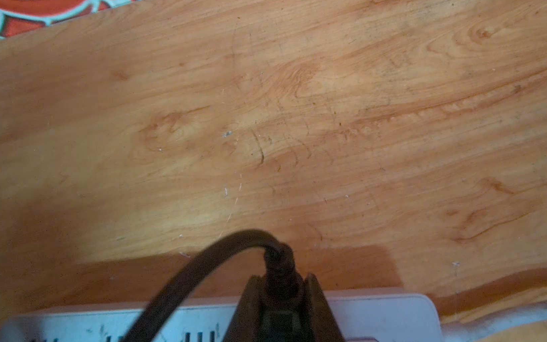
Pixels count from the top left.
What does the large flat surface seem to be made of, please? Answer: Wood or wood-look laminate
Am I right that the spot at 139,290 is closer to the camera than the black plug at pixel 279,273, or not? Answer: no
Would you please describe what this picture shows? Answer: The picture shows a scuffed wood-grain surface with a dark cable and connector in front of a pale, slotted object at the bottom, and part of a red-orange patterned item at the top left.
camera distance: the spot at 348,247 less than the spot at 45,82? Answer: yes
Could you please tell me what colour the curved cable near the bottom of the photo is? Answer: The curved cable is black.
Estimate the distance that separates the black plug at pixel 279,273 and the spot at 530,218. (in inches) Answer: 6.7
